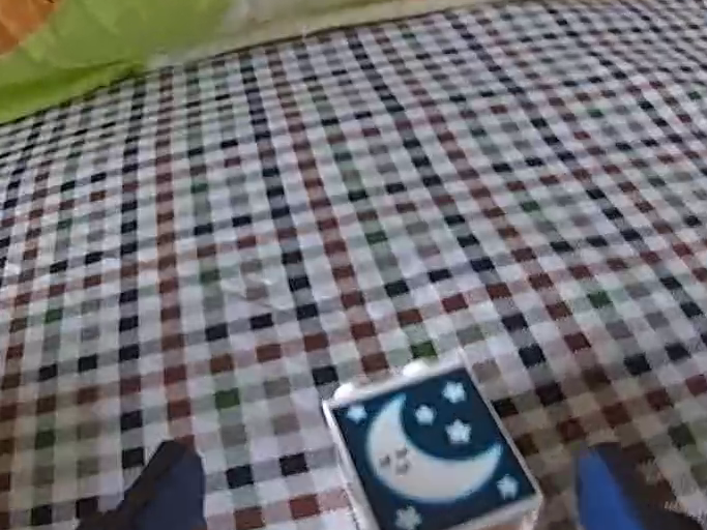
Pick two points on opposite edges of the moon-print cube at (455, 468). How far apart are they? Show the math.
Actual span: about 3.2 cm
Edges: (352, 503), (513, 449)
Span in pixels = sqrt((513 - 352)^2 + (503 - 449)^2) = 170 px
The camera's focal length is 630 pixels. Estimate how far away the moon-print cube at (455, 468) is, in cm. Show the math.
Depth = focal length * actual span / span in pixels = 630 * 3.2 / 170 = 11.9 cm
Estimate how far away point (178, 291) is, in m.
0.191
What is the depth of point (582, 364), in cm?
16.4
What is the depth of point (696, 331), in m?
0.170
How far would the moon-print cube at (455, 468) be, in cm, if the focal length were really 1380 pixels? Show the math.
Depth = focal length * actual span / span in pixels = 1380 * 3.2 / 170 = 26.0 cm
